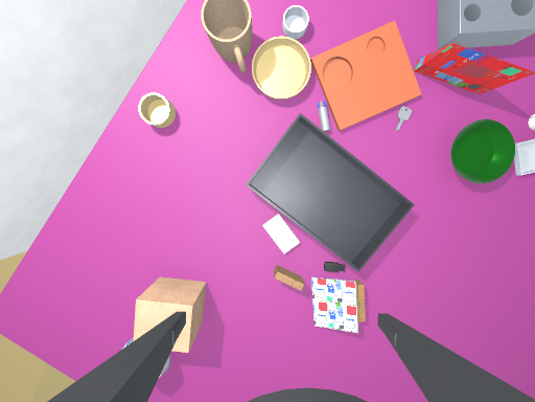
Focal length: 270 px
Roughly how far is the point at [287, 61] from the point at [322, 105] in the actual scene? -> 98 millimetres
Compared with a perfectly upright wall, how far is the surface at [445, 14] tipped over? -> 0°
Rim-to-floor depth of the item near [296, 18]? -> 22 millimetres
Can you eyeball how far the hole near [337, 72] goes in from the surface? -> 8 millimetres
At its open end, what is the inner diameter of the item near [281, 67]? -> 95 millimetres
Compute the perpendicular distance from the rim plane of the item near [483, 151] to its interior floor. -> 24 millimetres
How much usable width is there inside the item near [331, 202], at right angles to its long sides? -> 142 millimetres
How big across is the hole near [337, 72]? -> 53 millimetres
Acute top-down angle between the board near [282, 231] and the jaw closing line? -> 53°
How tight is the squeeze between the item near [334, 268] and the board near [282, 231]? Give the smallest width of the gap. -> 62 millimetres
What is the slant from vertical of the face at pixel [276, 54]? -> 90°
